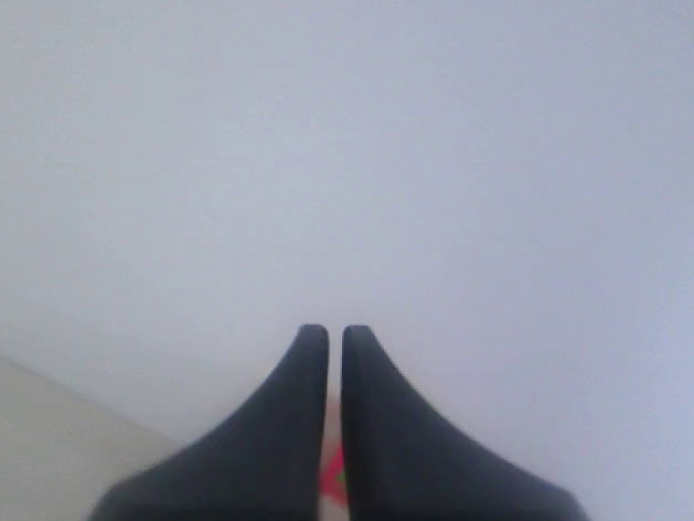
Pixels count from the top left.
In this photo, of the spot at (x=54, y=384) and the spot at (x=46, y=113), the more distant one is the spot at (x=54, y=384).
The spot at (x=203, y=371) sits 0.54m from the camera.
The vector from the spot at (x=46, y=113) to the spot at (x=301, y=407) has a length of 0.52m.
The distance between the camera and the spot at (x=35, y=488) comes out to 0.46m.
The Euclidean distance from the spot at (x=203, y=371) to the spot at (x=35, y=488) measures 0.16m.
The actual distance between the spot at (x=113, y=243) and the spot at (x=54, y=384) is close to 0.19m.
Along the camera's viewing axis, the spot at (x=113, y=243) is 0.52m out.
